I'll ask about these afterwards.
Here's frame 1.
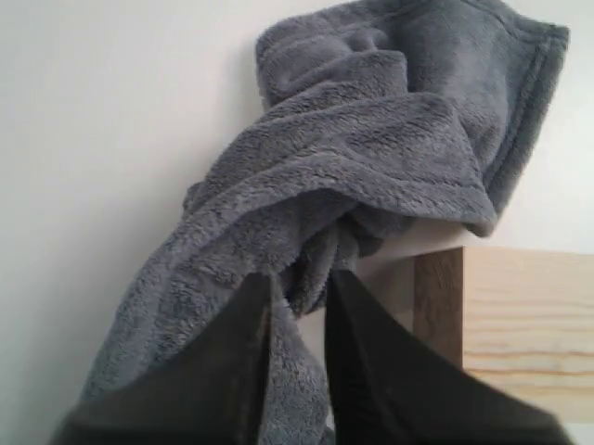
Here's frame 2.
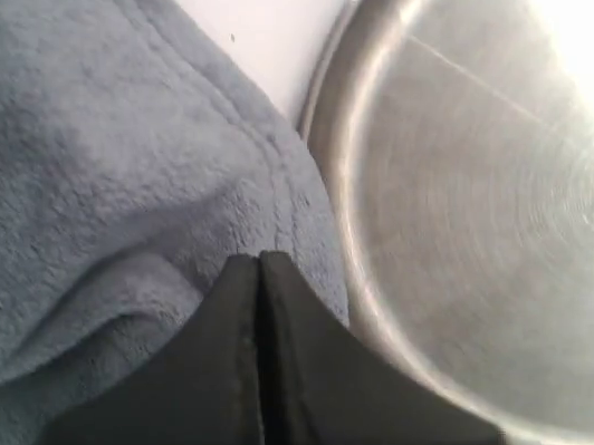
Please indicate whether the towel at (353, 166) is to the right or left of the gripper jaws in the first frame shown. Right.
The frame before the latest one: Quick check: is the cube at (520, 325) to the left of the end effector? No.
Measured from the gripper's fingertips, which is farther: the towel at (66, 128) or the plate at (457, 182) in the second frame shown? The plate.
